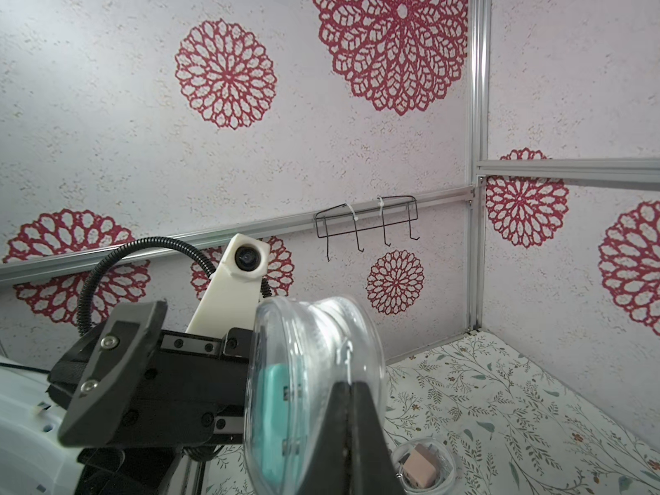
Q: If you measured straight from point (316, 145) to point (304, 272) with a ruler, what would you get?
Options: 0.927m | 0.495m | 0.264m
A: 0.264m
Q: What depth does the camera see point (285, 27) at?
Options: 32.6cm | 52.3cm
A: 52.3cm
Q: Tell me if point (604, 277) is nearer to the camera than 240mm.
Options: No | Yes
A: No
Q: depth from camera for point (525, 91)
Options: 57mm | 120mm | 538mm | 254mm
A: 538mm
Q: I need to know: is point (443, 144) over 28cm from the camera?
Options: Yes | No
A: Yes
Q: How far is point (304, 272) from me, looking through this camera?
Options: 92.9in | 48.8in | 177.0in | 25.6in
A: 25.6in
